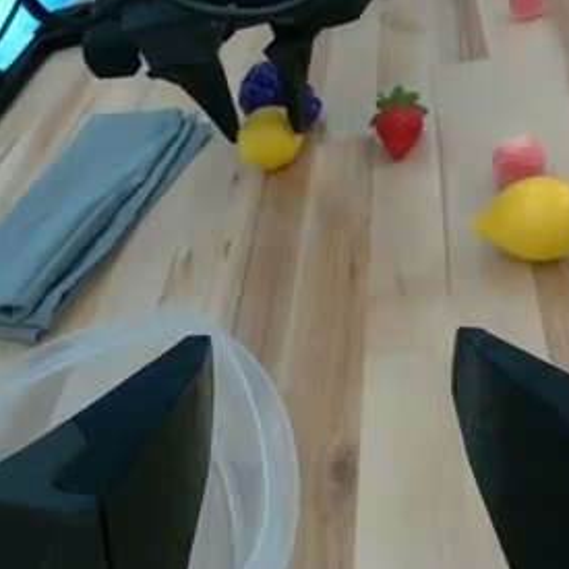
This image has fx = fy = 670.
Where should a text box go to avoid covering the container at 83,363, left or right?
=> right
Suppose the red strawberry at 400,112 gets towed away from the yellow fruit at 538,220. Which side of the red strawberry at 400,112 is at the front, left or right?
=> left
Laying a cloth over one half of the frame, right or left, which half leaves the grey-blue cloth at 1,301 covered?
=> left
